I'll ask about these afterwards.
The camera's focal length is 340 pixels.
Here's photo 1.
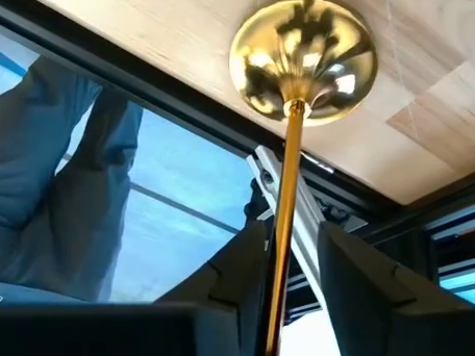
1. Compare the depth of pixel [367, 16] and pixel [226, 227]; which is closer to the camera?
pixel [367, 16]
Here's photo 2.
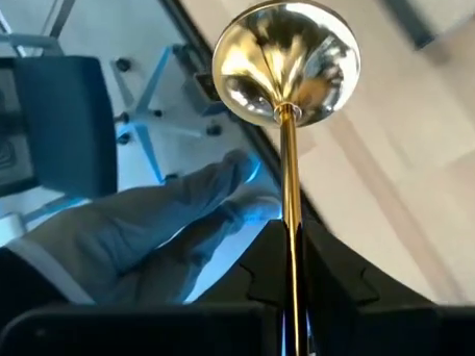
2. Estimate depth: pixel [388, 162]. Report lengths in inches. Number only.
14
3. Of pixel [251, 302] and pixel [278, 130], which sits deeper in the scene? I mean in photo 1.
pixel [278, 130]
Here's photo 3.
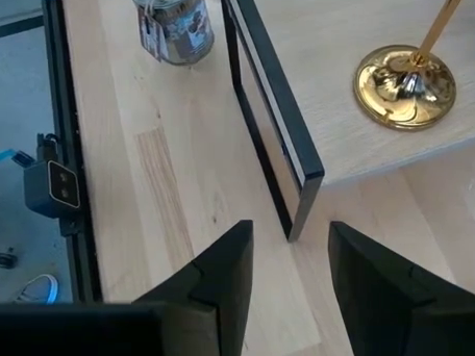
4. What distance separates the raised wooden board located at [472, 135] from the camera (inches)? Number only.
8
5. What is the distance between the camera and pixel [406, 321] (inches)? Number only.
2
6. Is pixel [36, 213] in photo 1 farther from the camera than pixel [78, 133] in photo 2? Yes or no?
No.
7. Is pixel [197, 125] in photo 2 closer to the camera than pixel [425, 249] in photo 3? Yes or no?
No.
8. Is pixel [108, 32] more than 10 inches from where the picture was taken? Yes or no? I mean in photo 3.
Yes.
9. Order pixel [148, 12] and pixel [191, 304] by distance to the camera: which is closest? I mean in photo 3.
pixel [191, 304]
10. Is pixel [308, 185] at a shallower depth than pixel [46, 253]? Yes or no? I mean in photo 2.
Yes.
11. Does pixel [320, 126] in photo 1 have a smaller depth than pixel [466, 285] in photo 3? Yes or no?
Yes.
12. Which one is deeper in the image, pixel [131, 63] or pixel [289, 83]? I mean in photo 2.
pixel [131, 63]
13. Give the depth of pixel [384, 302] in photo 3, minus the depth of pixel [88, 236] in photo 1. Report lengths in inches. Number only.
-25
